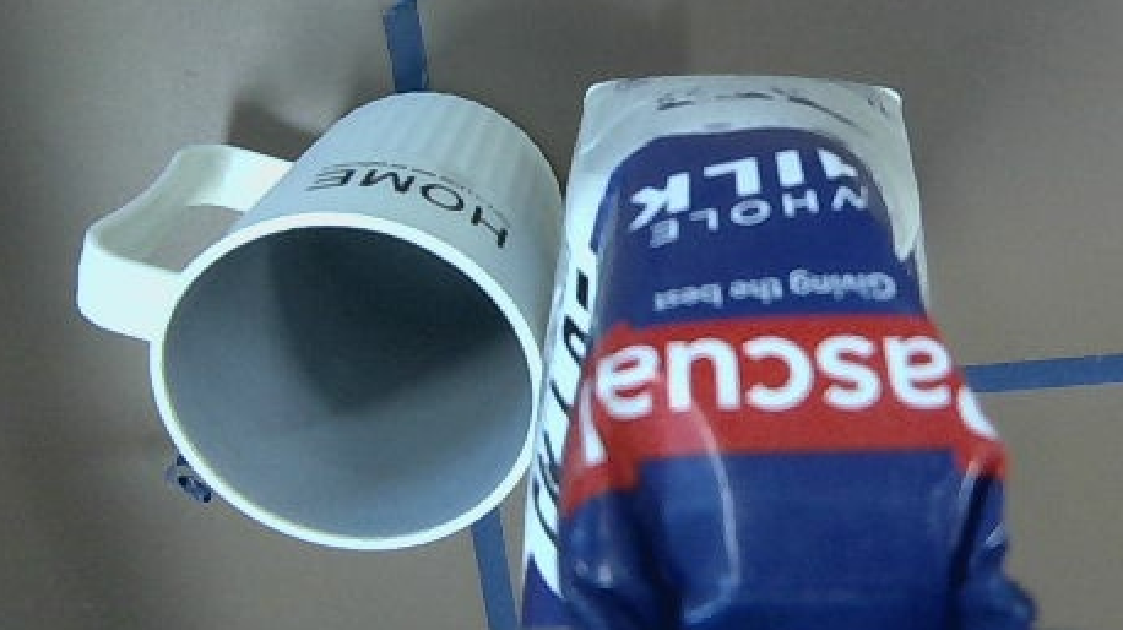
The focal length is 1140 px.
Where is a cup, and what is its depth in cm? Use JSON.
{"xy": [349, 361], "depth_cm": 31.2}
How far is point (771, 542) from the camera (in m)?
0.133
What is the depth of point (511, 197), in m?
0.278
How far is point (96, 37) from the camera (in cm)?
31.5
